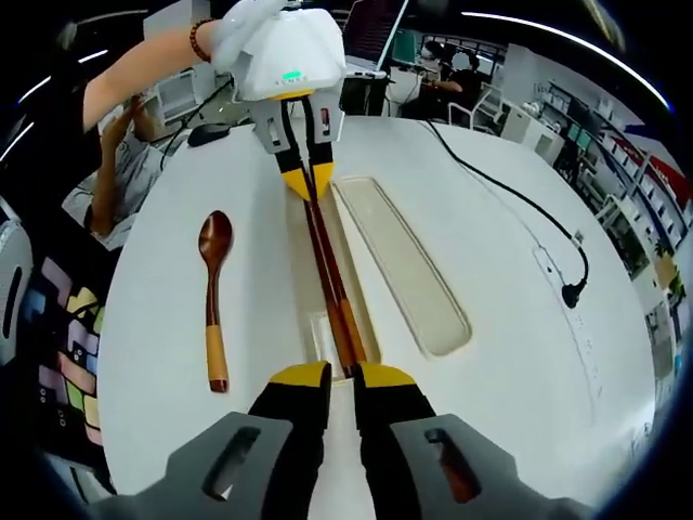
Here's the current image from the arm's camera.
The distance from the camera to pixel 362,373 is 9 cm.
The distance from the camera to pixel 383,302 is 19 cm.
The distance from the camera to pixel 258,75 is 9 cm.
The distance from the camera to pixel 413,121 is 48 cm.
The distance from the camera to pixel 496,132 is 226 cm.
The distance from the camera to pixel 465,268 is 22 cm.
